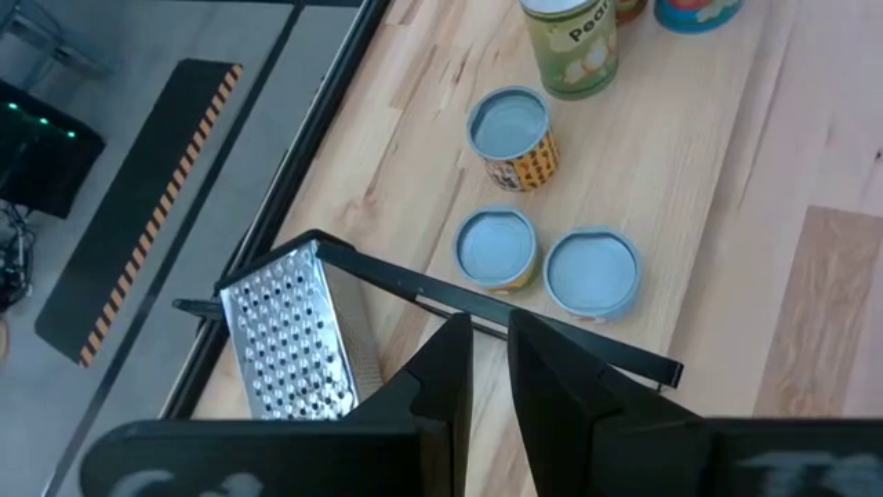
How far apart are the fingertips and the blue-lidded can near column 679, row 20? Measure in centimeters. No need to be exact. roughly 37 centimeters
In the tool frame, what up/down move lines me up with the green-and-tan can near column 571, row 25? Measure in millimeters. Move the gripper 99 millimeters up.
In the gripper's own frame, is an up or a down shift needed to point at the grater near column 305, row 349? Go down.
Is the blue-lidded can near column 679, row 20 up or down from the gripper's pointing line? The gripper should go up.
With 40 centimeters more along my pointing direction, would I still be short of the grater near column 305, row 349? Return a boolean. False
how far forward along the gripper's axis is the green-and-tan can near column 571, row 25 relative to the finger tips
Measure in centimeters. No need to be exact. About 25 centimeters.
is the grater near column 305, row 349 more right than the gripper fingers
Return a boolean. False
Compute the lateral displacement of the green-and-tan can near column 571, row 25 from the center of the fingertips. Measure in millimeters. Something like 78 millimeters to the right.
